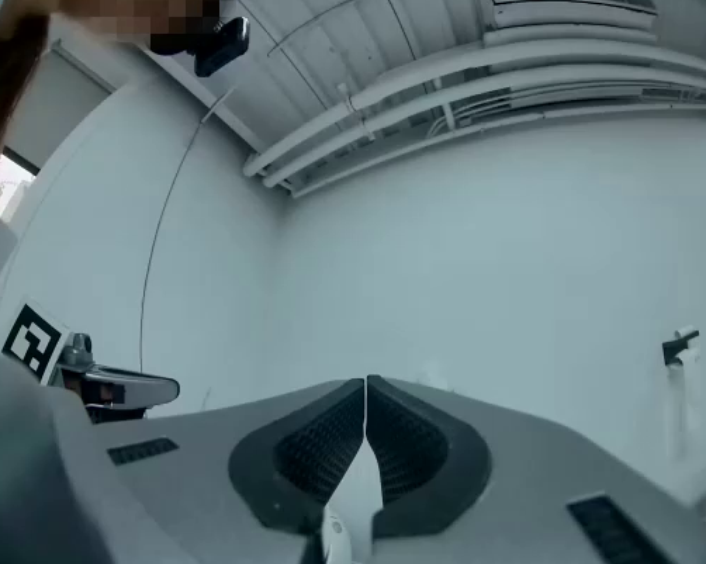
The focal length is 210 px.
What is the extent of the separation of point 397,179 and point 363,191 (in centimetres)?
24.7

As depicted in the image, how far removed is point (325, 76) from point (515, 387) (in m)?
1.991

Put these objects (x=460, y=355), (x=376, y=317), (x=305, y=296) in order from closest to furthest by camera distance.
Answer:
1. (x=460, y=355)
2. (x=376, y=317)
3. (x=305, y=296)

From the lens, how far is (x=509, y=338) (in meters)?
0.708

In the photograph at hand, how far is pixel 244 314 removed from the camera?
4.215ft

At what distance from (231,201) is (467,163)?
154.5cm

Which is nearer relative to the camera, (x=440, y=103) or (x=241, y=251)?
(x=440, y=103)

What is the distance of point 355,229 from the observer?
51.08 inches

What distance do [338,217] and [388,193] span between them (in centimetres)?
37.9

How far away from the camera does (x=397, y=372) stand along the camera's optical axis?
0.895 meters

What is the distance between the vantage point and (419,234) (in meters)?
1.063

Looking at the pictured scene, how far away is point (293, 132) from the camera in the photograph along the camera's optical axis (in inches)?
44.85

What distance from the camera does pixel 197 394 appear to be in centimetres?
91.1

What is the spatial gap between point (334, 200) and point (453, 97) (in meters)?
1.025

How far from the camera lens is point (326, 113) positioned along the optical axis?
3.378ft

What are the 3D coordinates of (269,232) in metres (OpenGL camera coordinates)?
(-0.661, 0.383, -1.594)

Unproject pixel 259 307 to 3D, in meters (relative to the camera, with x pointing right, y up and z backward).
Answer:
(-0.641, -0.176, -1.400)

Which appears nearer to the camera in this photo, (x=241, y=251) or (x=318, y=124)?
(x=318, y=124)

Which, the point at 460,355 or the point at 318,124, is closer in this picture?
the point at 460,355

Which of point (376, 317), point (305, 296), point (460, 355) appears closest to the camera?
point (460, 355)

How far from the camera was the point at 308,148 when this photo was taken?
1547mm

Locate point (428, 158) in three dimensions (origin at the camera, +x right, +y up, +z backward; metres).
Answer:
(0.482, 0.802, -1.202)

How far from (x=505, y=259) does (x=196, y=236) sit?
5.279ft
